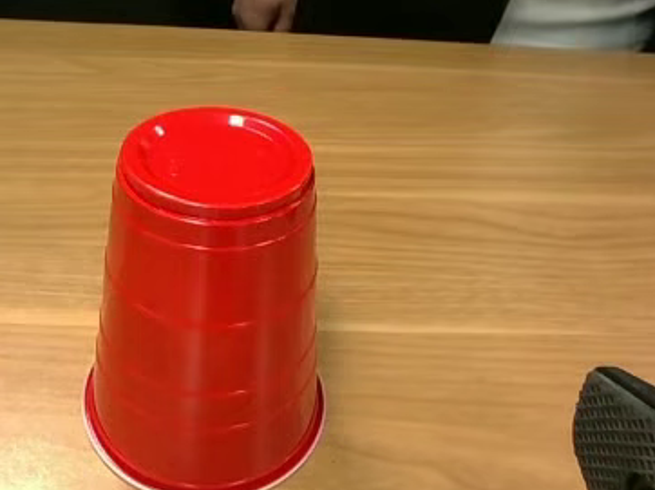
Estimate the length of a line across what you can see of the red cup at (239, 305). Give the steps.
True size ≈ 6.9 cm
Edge pixels: (104, 305), (313, 305)
Apparent size = 313 - 104 = 209 px
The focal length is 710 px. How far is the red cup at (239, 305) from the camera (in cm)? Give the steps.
Distance from the camera = focal length · true size / apparent size = 710 · 6.9 / 209 = 23.4 cm
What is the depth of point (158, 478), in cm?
24.8
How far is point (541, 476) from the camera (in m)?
0.26
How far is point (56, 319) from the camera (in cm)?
31.6
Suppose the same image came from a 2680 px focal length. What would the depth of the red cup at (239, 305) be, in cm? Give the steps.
Distance from the camera = focal length · true size / apparent size = 2680 · 6.9 / 209 = 88.5 cm
